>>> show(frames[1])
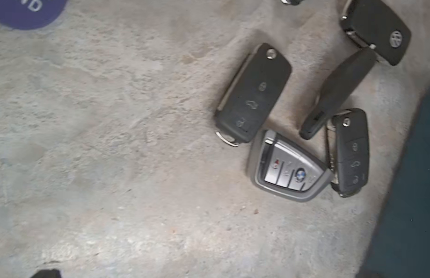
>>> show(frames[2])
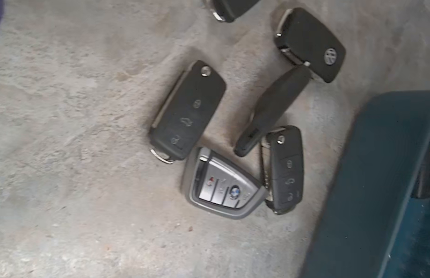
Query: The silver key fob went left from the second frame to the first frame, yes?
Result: no
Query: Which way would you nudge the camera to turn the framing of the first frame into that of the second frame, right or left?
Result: right
